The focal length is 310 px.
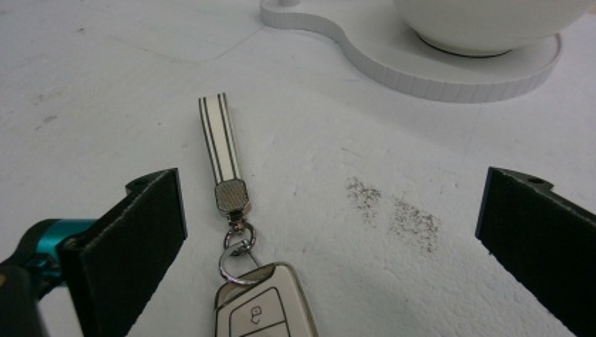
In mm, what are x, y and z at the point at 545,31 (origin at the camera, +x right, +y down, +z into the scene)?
(149, -82, 185)

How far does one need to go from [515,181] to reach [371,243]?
0.080 metres

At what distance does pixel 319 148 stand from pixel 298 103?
0.152ft

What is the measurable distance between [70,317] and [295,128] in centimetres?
14.5

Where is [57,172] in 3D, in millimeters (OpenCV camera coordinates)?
(-144, 3, 183)

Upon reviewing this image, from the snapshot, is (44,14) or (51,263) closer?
(51,263)

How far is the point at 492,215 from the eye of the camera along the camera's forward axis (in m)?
0.081

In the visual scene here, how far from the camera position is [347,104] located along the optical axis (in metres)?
0.212

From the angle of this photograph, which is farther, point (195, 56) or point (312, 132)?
point (195, 56)

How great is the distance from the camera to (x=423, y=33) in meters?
0.221

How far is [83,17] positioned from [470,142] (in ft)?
1.291

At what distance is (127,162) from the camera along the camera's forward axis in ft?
0.611

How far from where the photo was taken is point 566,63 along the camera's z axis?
0.759ft

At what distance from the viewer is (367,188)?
16.6 cm

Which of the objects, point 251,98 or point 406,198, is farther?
point 251,98

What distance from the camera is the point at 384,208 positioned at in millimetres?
157

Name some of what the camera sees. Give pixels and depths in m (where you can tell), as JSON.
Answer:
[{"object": "white car key", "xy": [262, 310], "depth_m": 0.113}, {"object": "metal ring", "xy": [236, 265]}, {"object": "striped white strap", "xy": [218, 142], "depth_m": 0.171}]

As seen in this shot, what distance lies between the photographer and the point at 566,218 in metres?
0.062
